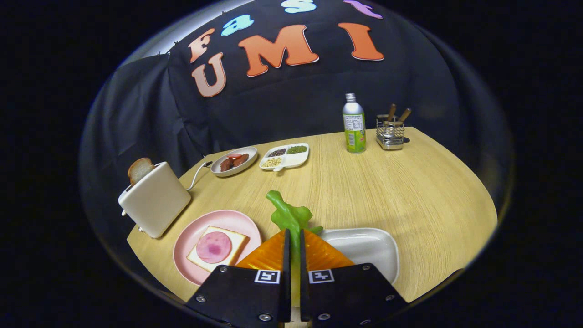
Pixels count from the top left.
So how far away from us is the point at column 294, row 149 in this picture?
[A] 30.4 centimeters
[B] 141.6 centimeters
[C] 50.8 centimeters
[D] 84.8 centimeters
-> C
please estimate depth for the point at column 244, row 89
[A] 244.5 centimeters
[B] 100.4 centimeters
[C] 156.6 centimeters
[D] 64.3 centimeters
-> D
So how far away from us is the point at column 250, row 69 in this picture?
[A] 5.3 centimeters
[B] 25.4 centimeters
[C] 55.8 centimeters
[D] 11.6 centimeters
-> C
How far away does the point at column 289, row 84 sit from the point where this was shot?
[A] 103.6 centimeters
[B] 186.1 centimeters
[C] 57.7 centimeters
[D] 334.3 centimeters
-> C
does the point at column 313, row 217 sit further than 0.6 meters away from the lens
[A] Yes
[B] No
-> B
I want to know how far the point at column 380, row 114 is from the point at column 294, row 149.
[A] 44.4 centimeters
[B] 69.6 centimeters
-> A
